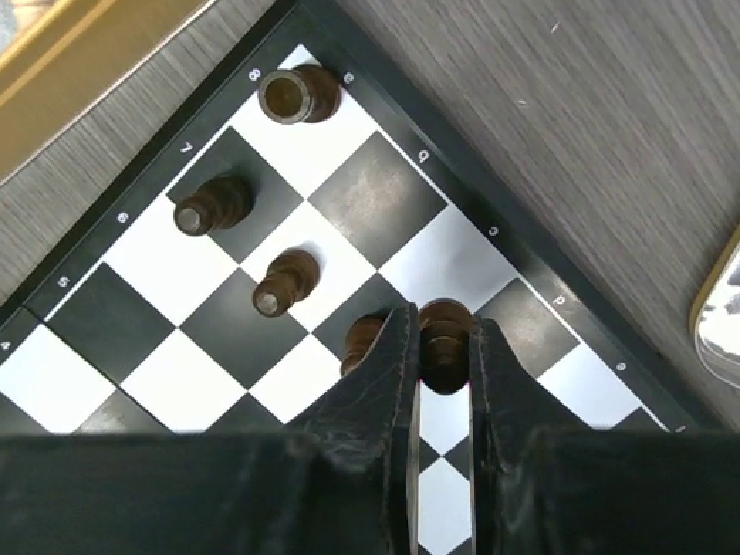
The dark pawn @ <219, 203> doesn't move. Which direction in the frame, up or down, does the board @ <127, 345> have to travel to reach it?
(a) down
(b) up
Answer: (b)
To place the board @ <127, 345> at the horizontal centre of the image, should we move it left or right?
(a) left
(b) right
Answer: (b)
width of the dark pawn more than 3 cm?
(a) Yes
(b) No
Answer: (b)
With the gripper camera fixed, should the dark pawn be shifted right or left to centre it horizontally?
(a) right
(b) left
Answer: (a)
